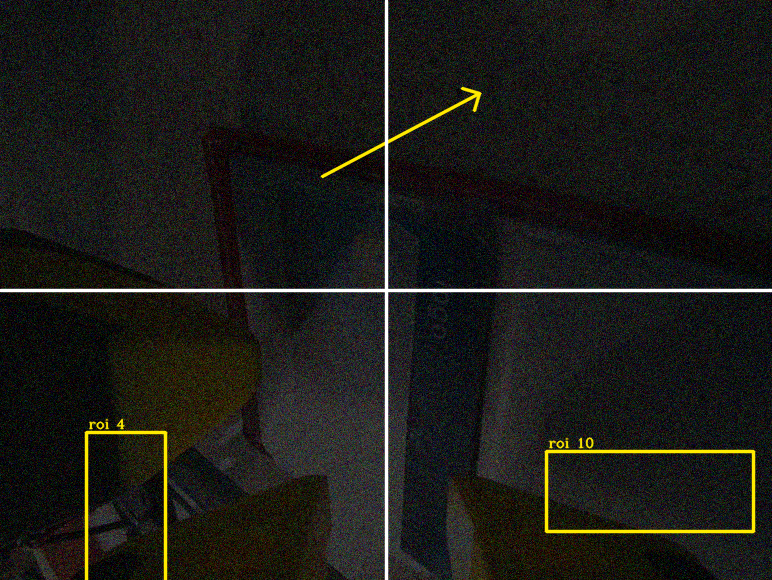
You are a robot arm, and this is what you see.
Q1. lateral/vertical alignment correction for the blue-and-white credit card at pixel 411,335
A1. right 0.005 m, up 0.021 m

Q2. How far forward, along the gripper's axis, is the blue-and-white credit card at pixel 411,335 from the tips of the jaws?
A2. ~0.025 m

